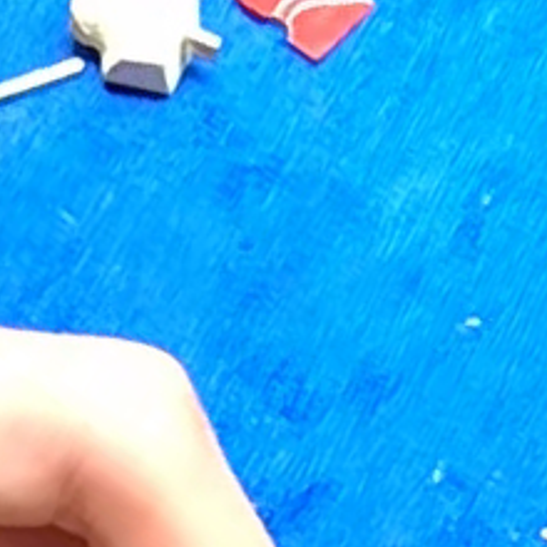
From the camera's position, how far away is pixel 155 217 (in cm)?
21.6

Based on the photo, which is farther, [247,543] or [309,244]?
[309,244]

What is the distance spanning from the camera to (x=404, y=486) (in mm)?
197

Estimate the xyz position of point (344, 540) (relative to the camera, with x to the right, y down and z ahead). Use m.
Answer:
(0.010, 0.038, 0.193)

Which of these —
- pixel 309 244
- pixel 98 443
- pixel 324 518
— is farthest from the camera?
pixel 309 244

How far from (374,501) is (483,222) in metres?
0.049

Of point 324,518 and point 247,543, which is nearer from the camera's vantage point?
point 247,543

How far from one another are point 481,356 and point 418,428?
1.5 cm

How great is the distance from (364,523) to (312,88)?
0.074m

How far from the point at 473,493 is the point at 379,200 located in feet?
0.162

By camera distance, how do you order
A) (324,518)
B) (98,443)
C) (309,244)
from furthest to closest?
1. (309,244)
2. (324,518)
3. (98,443)

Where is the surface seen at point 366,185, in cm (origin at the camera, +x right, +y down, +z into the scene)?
(1.5, -1.4, 21.9)

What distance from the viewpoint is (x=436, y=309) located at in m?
0.210

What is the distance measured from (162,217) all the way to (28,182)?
0.073ft

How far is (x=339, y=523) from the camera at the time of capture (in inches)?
7.63

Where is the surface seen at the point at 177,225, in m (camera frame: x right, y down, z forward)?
(-0.015, -0.007, 0.216)

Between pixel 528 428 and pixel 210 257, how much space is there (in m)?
0.055

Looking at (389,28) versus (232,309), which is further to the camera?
(389,28)

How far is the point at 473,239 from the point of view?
215 mm

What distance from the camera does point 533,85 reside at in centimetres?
22.8

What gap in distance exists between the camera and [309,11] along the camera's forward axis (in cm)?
23.2

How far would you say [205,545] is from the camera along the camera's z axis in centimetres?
12.9

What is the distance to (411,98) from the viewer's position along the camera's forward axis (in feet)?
0.742
